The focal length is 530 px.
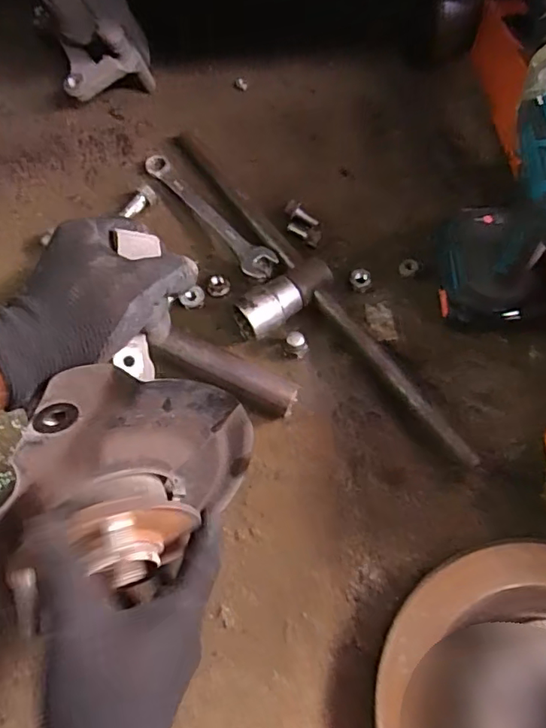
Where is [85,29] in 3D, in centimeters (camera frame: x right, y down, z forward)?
(-19.8, -35.3, 56.1)

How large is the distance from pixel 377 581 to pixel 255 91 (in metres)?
0.548

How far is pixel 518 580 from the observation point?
40.6 cm

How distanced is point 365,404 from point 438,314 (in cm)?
11.7

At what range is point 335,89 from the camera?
61.8 centimetres

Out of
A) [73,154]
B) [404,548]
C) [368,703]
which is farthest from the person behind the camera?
[73,154]

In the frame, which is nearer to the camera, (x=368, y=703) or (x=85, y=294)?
(x=85, y=294)

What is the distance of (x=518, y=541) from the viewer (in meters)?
0.420

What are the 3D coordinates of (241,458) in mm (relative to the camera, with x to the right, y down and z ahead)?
(-24, 72, 406)

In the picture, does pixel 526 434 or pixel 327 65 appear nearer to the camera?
pixel 526 434

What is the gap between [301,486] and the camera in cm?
46.4

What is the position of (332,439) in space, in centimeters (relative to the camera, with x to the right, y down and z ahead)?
(5.4, 6.8, 47.7)

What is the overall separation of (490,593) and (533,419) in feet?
0.498

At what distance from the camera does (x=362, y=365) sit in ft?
1.592

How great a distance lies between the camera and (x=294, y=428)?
48.4 centimetres

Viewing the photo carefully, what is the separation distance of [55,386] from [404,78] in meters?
0.546

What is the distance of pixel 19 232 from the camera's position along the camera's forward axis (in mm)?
568

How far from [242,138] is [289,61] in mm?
112

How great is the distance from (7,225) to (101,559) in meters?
0.411

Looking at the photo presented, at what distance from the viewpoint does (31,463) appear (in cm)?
31.2

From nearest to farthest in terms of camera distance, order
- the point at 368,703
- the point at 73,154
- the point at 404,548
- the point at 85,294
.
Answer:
the point at 85,294 → the point at 368,703 → the point at 404,548 → the point at 73,154

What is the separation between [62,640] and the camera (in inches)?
10.18

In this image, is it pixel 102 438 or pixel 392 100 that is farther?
pixel 392 100
